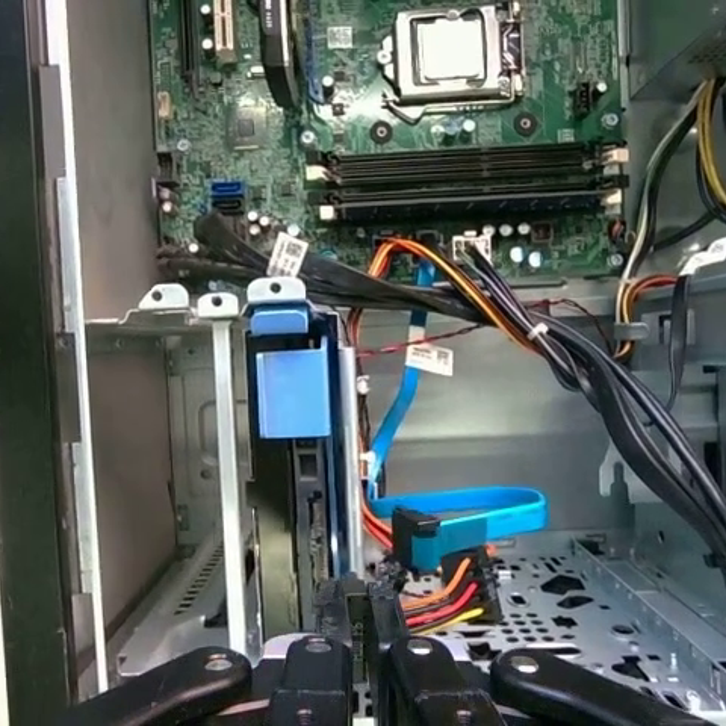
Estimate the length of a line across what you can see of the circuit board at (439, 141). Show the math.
Real size ≈ 24.0 cm
Opposite edges: (156, 141), (619, 141)
Size in the image = 619 - 156 = 463 px
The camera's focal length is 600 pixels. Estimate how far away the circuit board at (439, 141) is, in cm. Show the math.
Depth = focal length · real size / size in the image = 600 · 24.0 / 463 = 31.1 cm
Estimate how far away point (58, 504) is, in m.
0.168
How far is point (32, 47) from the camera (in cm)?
16.4
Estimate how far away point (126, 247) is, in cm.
26.9
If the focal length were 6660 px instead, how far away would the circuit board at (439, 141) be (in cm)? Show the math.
Depth = focal length · real size / size in the image = 6660 · 24.0 / 463 = 345.2 cm
